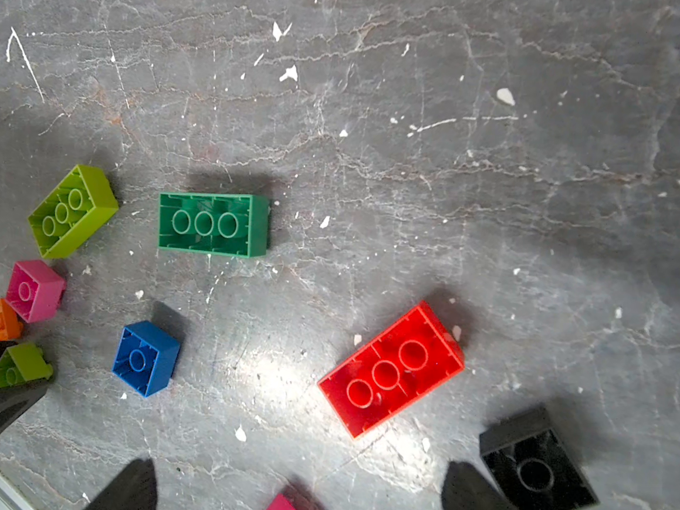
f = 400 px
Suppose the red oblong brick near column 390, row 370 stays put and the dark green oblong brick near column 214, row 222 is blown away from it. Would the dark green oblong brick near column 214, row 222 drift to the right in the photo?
no
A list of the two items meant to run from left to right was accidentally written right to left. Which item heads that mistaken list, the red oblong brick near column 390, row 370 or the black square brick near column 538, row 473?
the black square brick
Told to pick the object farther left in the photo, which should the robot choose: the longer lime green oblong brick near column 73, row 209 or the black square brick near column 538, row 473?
the longer lime green oblong brick
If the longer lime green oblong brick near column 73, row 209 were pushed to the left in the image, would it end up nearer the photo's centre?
no
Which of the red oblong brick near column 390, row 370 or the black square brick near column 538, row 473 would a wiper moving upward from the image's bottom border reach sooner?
the black square brick
